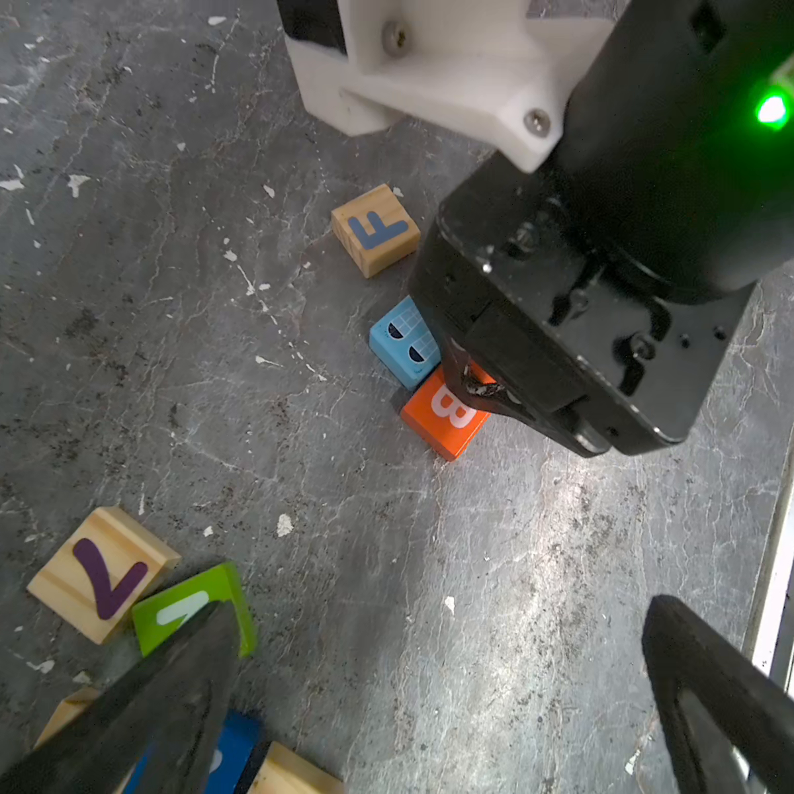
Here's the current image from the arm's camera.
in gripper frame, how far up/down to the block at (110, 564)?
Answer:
Down by 3.0 centimeters
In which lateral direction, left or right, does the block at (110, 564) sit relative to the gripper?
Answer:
Left
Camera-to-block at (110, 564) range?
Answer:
Around 14.7 centimeters
